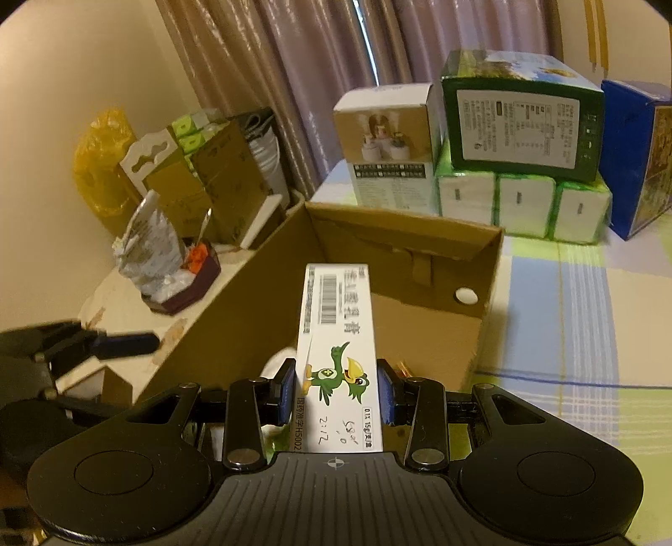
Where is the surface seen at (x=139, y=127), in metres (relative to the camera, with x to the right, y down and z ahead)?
(-1.058, -0.879, 1.288)

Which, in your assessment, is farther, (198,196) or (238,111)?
(238,111)

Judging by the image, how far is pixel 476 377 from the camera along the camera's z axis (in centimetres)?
29.0

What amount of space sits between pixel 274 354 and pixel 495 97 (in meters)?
0.39

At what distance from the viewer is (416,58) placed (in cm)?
102.9

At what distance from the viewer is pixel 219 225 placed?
107.4 centimetres

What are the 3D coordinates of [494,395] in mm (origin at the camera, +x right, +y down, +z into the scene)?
(46, 30, 78)

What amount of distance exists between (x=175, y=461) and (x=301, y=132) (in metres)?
1.64

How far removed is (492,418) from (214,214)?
1.12 metres

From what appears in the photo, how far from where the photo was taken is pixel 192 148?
116.2cm

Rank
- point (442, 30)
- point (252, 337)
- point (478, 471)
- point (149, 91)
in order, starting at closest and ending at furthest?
point (478, 471) < point (252, 337) < point (442, 30) < point (149, 91)

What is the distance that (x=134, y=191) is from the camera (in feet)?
3.53

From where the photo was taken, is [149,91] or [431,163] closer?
[431,163]

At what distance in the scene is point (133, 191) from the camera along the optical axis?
1.07m

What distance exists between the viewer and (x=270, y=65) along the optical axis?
117.7 centimetres

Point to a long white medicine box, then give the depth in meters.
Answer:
[336,349], 0.137 meters

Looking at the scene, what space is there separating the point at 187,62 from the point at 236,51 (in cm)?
32.9

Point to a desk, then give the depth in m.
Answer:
[588, 294], 0.300 m

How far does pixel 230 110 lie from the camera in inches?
60.38
